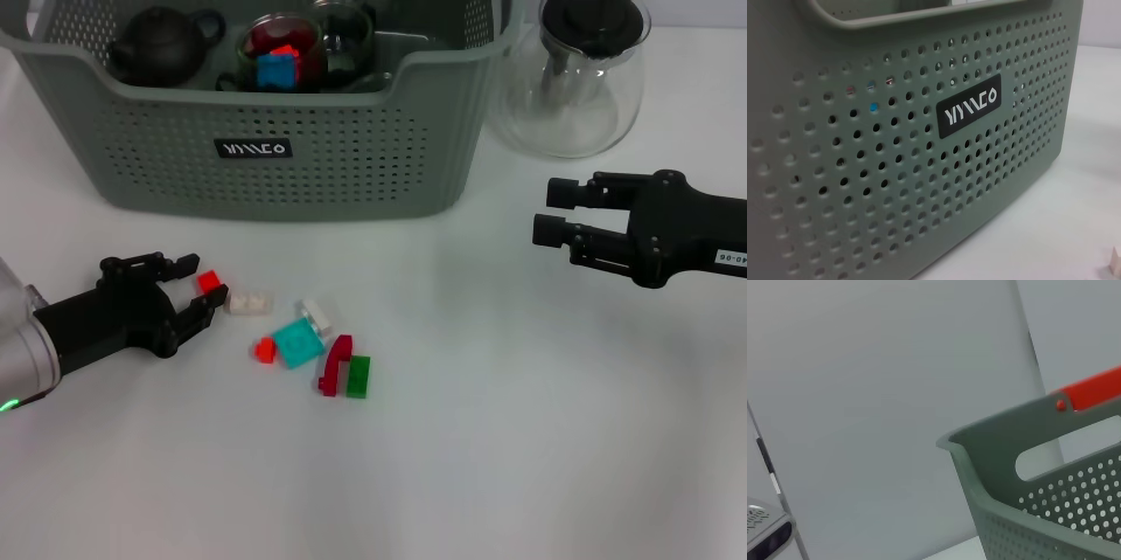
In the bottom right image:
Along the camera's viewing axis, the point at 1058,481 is 23.7 inches out.
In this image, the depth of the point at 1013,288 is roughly 35.9 inches.
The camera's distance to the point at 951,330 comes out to 35.0 inches.
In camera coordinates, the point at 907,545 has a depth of 35.1 inches.
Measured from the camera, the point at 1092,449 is 35.7 inches away.
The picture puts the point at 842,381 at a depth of 33.5 inches.
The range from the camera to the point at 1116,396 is 24.1 inches.
